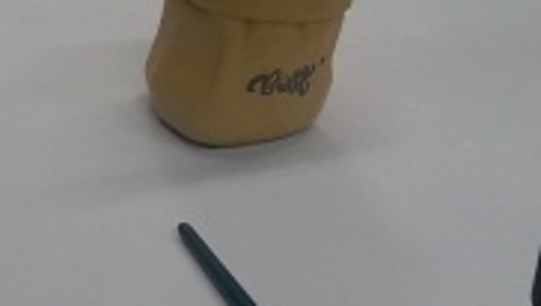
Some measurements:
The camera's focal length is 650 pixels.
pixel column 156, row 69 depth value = 27.9 cm
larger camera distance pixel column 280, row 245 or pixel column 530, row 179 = pixel column 530, row 179
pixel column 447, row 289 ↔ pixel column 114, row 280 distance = 11.5 cm
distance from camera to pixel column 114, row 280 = 20.4 cm
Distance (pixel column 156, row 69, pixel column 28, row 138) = 6.2 cm
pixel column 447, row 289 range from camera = 23.3 cm
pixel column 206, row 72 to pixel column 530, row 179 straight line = 15.5 cm
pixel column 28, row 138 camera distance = 26.2 cm
